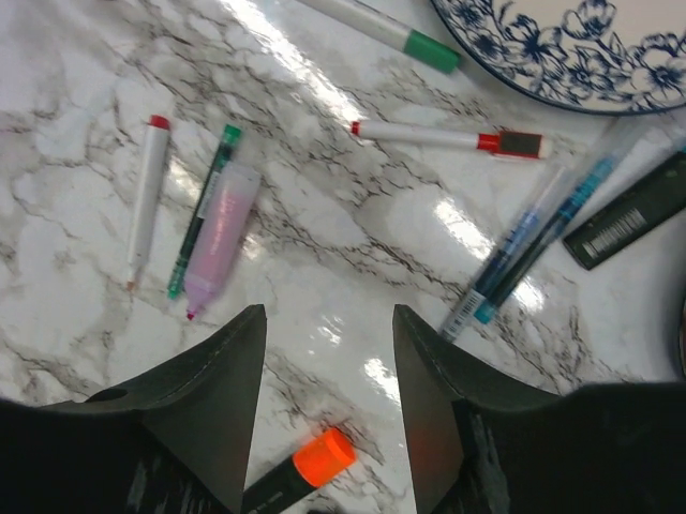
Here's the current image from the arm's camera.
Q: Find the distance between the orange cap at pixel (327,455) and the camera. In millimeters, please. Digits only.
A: 261
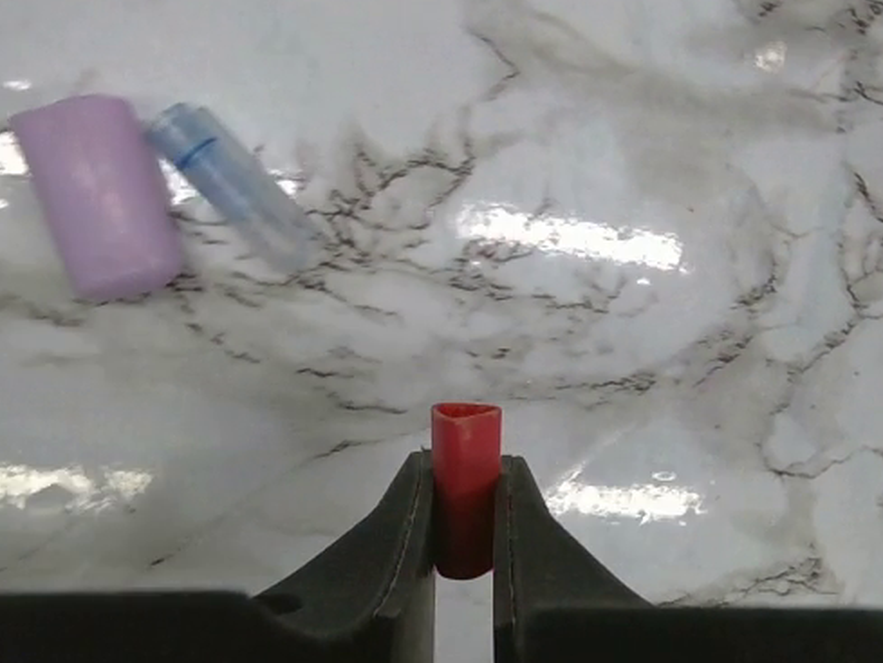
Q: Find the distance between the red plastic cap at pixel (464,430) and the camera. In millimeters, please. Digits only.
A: 120
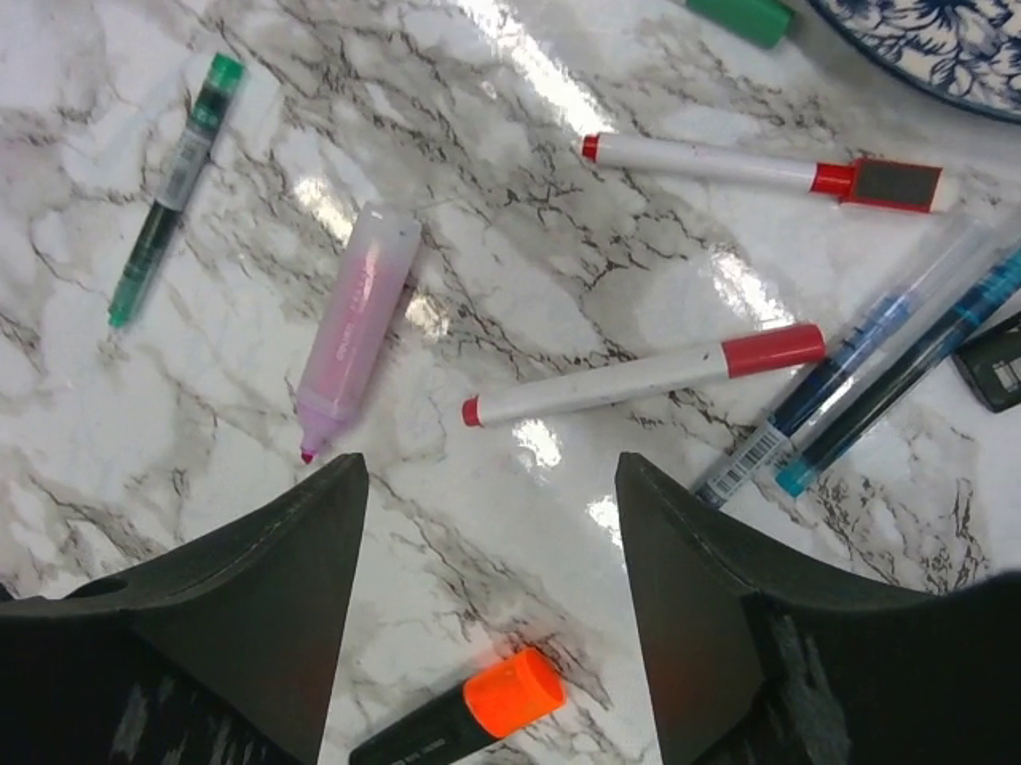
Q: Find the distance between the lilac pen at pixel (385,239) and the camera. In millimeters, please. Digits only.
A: 213
